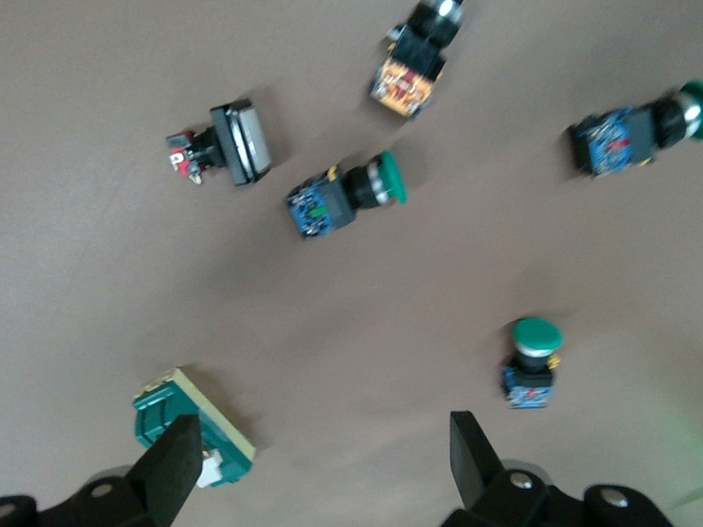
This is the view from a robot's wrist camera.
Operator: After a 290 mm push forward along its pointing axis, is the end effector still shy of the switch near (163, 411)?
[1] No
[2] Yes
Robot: 1
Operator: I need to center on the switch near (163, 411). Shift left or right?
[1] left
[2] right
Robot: 1
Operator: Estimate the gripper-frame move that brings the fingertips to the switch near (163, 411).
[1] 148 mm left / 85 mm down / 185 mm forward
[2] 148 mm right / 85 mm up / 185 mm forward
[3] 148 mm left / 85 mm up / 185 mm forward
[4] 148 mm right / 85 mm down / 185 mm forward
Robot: 1
